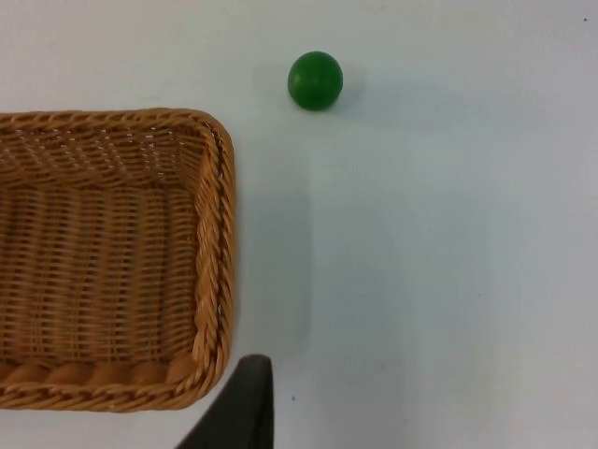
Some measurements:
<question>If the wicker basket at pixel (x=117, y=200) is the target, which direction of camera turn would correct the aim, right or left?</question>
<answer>left</answer>
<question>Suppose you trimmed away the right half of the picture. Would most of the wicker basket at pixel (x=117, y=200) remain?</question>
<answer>yes</answer>
